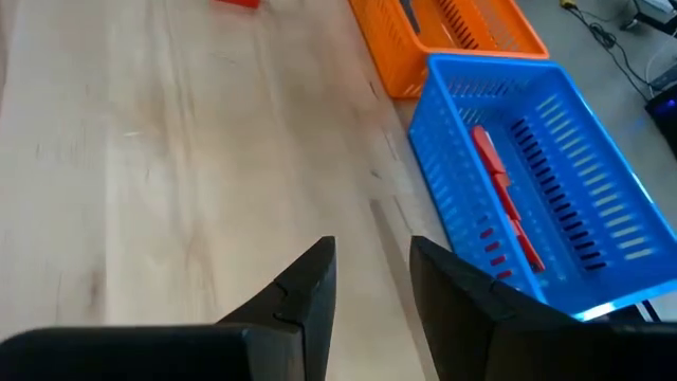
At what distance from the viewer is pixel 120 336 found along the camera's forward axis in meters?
0.035

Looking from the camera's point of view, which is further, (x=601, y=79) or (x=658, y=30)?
(x=658, y=30)

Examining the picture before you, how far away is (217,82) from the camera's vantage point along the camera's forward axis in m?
0.215

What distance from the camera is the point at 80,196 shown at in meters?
0.161

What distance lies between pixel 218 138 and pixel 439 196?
137 millimetres

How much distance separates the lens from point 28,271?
142mm

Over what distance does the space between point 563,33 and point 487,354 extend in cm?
294.4

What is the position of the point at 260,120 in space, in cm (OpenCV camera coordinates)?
(-5.3, -4.4, 21.2)

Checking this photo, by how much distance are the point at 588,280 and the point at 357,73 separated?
20.8 cm

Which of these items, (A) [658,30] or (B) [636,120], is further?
(A) [658,30]

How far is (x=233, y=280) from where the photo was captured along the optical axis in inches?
6.45

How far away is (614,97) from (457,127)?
2609 mm

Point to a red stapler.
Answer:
(506,196)

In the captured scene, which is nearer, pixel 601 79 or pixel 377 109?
pixel 377 109

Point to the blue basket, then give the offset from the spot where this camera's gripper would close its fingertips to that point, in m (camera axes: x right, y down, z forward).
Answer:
[550, 159], offset (0.134, -0.041, 0.131)

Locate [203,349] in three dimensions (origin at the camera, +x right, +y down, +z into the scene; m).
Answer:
(-0.015, 0.017, 0.035)

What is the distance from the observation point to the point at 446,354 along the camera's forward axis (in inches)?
3.04

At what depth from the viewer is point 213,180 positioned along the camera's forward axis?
0.184 m

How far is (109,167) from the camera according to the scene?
171mm
